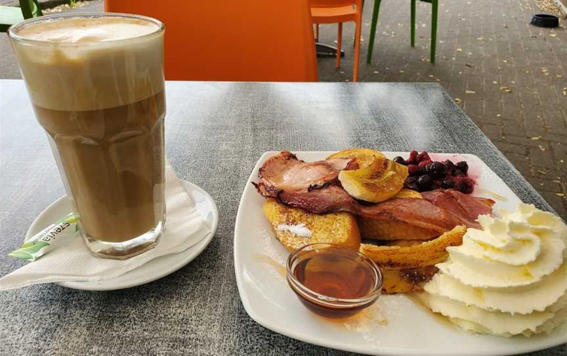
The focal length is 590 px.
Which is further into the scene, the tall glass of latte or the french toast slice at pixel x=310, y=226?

the french toast slice

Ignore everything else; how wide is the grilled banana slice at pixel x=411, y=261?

1.4 inches

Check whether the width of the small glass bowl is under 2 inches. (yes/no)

no

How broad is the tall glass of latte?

3.2 inches

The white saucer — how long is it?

5.3 inches

